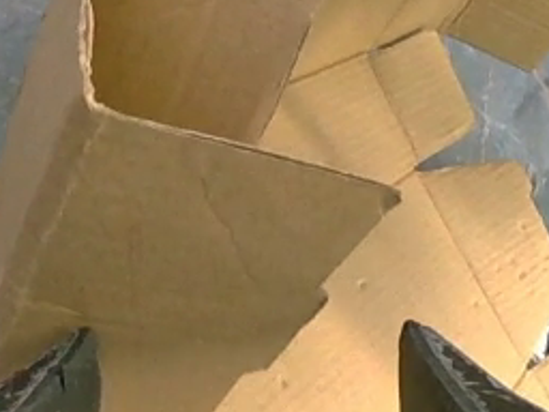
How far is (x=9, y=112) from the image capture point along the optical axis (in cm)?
21.9

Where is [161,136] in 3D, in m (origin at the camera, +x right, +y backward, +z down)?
(-0.016, -0.118, -0.010)

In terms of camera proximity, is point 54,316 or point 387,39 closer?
point 54,316

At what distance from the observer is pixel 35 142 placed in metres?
0.136

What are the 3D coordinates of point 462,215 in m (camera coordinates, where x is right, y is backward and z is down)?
(0.076, -0.345, 0.004)

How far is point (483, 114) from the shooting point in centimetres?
40.1

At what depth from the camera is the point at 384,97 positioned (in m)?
0.335

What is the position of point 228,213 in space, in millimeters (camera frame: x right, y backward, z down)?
(-7, -130, 1)

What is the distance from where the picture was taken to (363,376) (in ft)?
0.871

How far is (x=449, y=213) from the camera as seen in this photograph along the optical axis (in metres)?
0.338

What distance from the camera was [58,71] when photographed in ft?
0.421

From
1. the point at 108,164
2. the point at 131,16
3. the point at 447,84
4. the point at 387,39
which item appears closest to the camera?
the point at 108,164

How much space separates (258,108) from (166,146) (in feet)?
0.070

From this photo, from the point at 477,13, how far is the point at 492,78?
0.291 ft

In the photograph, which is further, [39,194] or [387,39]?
[387,39]

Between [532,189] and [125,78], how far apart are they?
0.982 ft

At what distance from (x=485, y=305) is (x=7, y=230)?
229 millimetres

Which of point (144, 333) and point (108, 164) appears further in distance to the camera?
point (144, 333)

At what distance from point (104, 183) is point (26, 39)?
12.7 cm

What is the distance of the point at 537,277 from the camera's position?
0.365 metres

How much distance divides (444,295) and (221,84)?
0.199 meters

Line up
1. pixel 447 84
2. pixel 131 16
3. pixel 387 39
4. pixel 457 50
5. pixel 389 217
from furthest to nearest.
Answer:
pixel 457 50, pixel 447 84, pixel 387 39, pixel 389 217, pixel 131 16

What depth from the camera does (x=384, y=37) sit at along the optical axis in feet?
1.099
